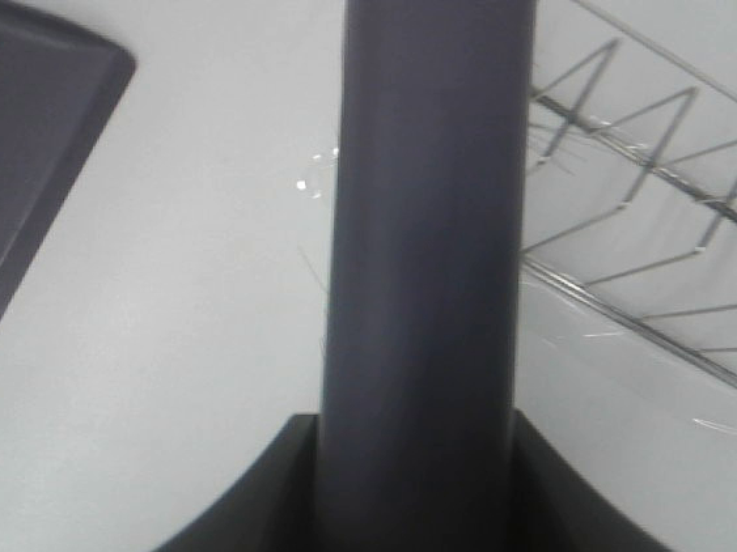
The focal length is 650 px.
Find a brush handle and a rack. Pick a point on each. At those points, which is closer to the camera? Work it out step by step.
Brush handle: at (422, 250), depth ~ 8.6 cm
Rack: at (677, 196), depth ~ 34.8 cm
Compare the depths: 8.6 < 34.8
Closer: brush handle
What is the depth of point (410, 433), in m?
0.085
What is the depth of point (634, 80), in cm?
34.6
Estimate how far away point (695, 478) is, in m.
0.344
